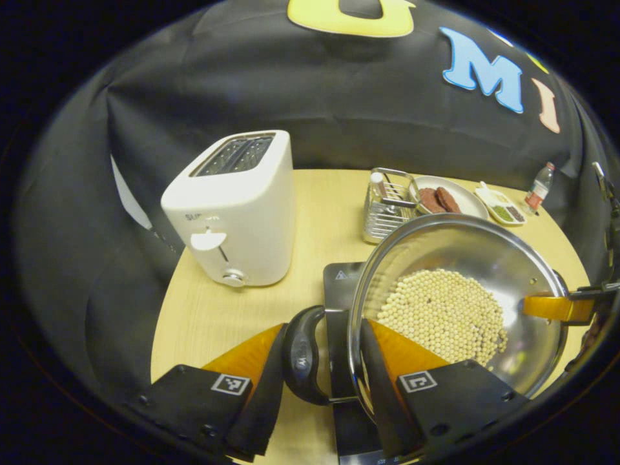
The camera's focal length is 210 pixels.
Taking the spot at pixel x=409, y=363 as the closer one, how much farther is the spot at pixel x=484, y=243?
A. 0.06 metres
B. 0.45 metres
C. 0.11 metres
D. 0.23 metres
C
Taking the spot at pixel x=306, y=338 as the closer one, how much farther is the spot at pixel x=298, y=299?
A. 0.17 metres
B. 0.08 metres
A
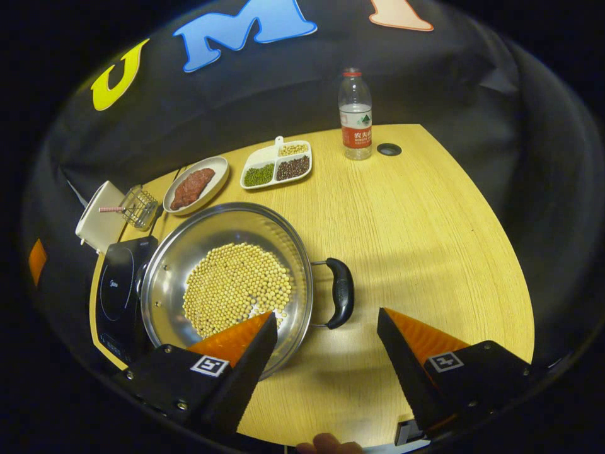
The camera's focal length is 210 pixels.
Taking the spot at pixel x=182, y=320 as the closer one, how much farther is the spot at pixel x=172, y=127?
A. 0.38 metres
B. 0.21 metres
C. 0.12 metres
B
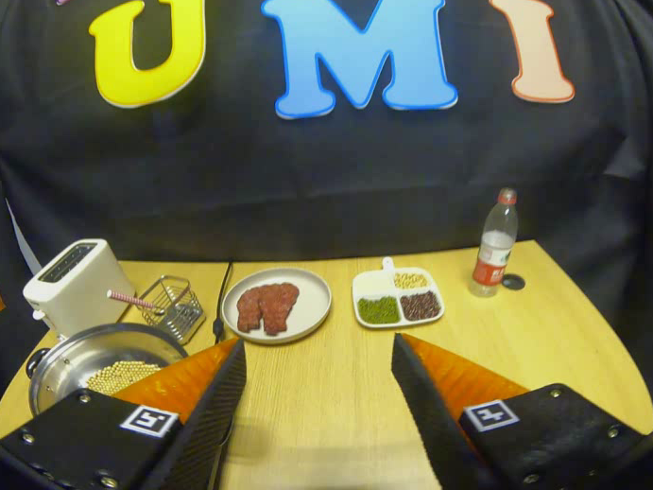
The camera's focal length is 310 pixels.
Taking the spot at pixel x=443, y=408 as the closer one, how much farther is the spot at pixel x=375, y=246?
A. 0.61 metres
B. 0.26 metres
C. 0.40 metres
A
